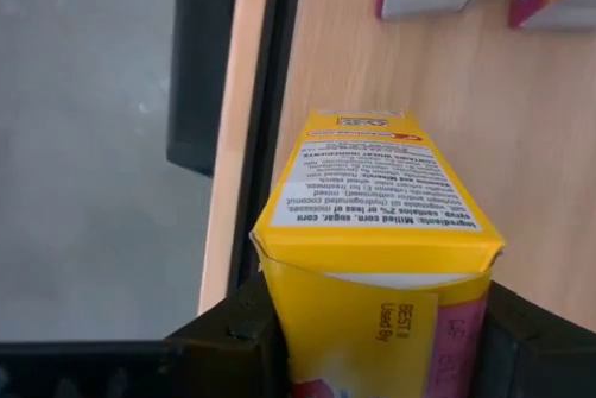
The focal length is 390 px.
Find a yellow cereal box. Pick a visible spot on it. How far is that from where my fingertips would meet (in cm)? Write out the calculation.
Where the fingertips would meet: at (363, 263), depth ≈ 11.0 cm
Yellow cereal box: at (378, 239), depth ≈ 6.3 cm
Forward = object depth - fingertip depth = 6.3 - 11.0 = -4.7 cm
Right of the fingertips ≈ -0.2 cm
Down from the fingertips ≈ -1.2 cm
Distance = √(forward² + right² + down²) = √((-4.7)² + (-0.2)² + (-1.2)²) = 4.9 cm
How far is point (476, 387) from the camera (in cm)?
7.1
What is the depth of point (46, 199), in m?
1.156
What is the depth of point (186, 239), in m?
1.128
